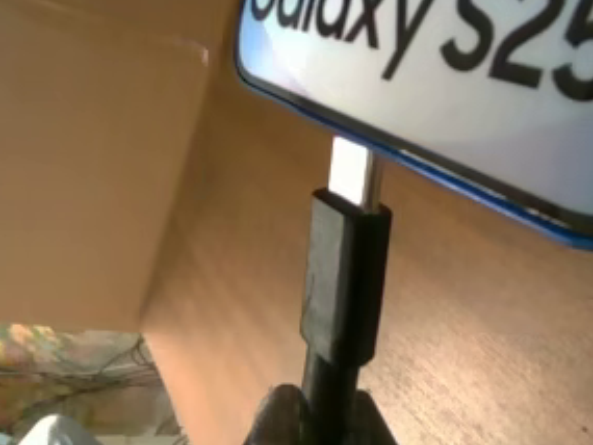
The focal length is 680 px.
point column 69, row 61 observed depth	79 cm
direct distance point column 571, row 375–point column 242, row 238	42 cm
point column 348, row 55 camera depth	7 cm
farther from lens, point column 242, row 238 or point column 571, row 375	point column 242, row 238
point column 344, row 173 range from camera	9 cm
